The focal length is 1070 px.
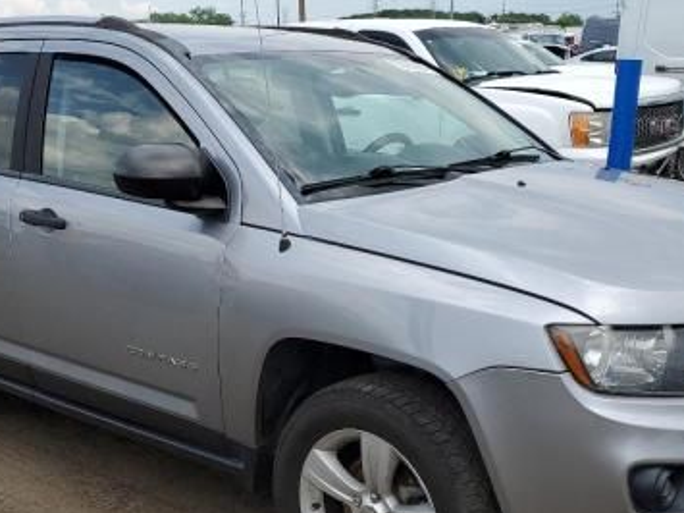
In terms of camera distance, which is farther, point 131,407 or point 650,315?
point 131,407

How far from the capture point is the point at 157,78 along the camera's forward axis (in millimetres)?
3596

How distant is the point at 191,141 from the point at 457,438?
53.2 inches

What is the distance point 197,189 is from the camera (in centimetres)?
325

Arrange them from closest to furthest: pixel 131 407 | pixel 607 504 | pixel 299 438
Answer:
pixel 607 504
pixel 299 438
pixel 131 407

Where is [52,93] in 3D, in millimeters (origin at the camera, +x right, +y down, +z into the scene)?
(-1064, -597, 3996)

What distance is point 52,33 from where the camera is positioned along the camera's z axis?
407cm

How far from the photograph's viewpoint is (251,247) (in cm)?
320

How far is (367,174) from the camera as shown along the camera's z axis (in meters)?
3.45

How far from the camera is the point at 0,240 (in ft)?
13.2

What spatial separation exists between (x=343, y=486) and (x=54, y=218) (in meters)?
1.49

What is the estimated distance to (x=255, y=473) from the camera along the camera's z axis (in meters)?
3.36

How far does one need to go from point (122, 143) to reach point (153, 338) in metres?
0.71

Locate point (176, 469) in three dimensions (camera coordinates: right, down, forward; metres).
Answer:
(-0.68, 0.88, 4.37)

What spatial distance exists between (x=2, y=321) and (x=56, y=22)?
1152 millimetres

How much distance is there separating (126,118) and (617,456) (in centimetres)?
207

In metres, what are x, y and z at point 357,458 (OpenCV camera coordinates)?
(0.04, 0.58, 3.04)

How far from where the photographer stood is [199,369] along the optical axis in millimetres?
3348

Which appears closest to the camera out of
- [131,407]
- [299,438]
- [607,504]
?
[607,504]

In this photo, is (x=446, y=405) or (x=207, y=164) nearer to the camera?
(x=446, y=405)

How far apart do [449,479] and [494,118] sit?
6.74ft

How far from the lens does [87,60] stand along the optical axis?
3895 mm

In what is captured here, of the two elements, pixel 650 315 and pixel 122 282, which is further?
pixel 122 282
